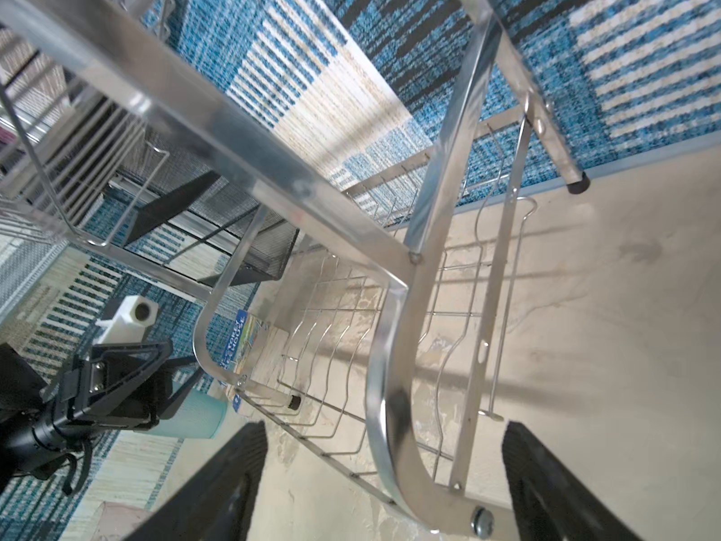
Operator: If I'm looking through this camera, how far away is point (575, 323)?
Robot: It's roughly 19.7 centimetres from the lens.
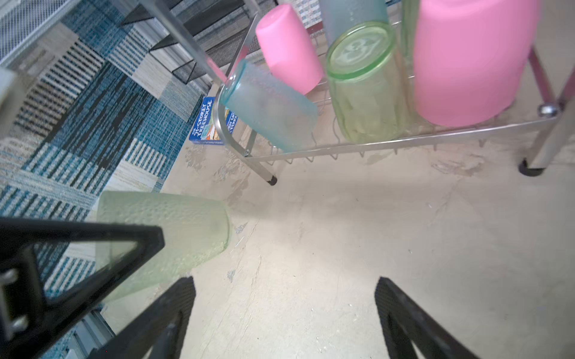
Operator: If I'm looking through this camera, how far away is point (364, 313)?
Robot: It's roughly 21.4 centimetres from the lens.
